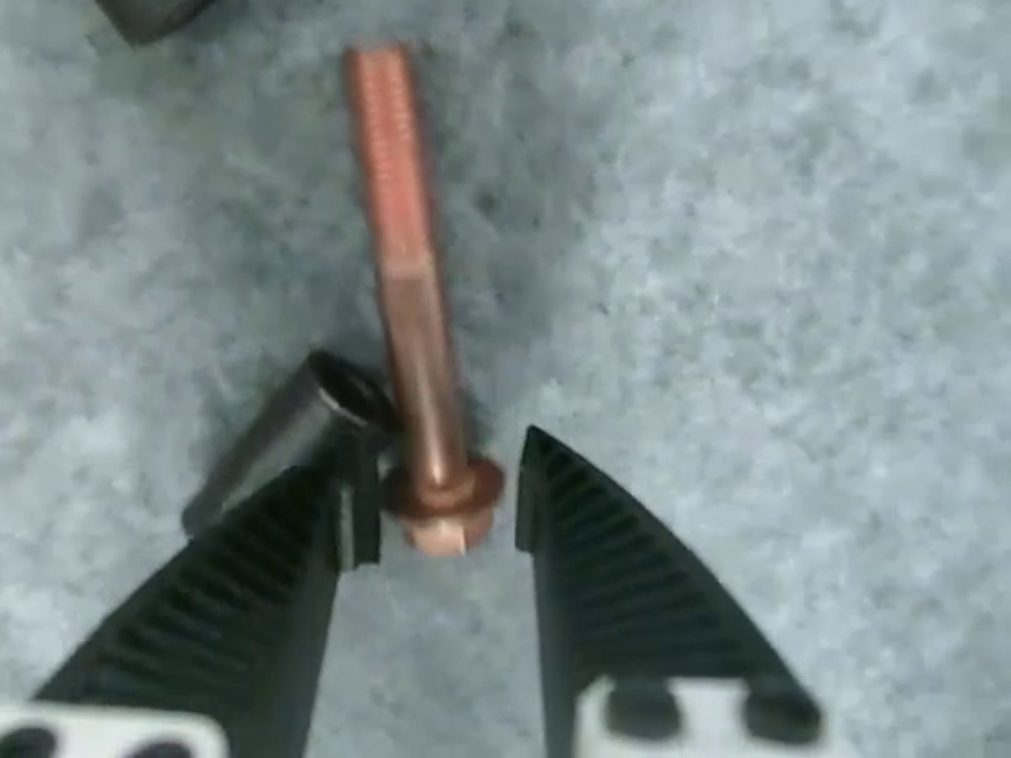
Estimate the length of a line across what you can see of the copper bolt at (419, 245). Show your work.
Actual size: about 7.6 cm
Edge pixels: (399, 45), (451, 554)
Size in the image = sqrt((451 - 399)^2 + (554 - 45)^2) = 512 px
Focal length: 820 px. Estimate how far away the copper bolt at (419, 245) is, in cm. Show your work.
Distance = focal length * actual size / size in the image = 820 * 7.6 / 512 = 12.2 cm
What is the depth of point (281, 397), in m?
0.121
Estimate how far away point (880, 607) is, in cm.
15.3
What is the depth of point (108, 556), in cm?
15.2
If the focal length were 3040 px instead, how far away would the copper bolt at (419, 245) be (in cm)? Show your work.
Distance = focal length * actual size / size in the image = 3040 * 7.6 / 512 = 45.1 cm
